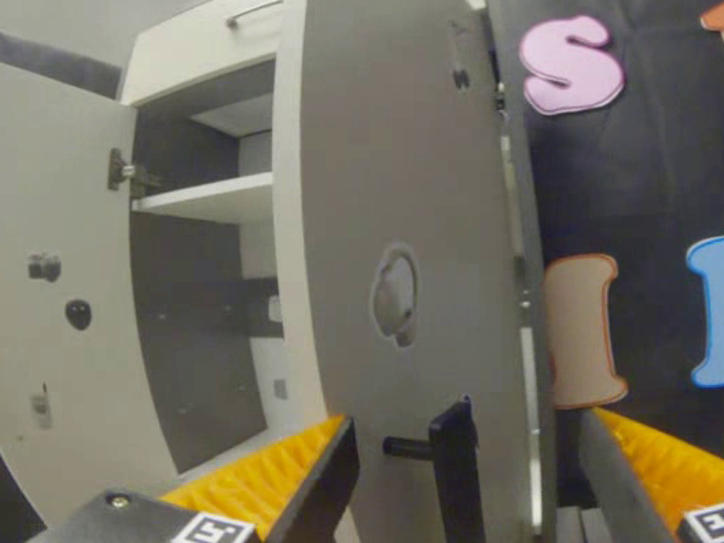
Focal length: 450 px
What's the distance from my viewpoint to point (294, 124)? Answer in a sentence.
It's 16 centimeters away.
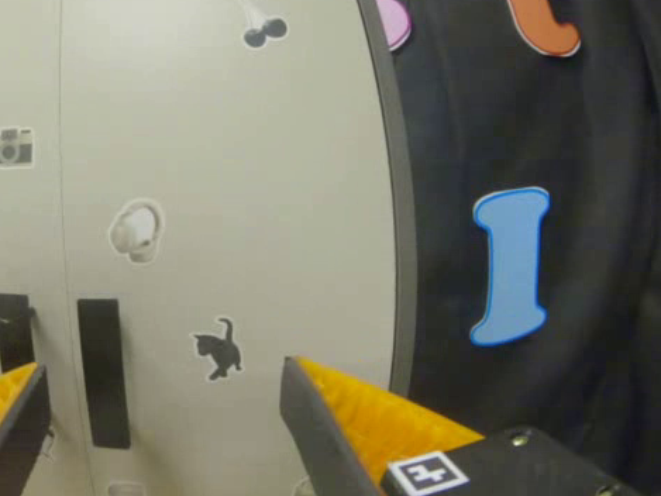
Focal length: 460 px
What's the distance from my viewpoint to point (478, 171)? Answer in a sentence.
It's 77 centimeters away.
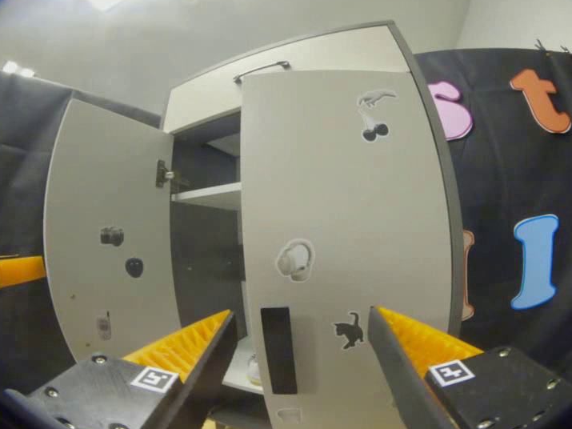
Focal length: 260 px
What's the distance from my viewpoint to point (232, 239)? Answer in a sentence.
It's 72 centimeters away.
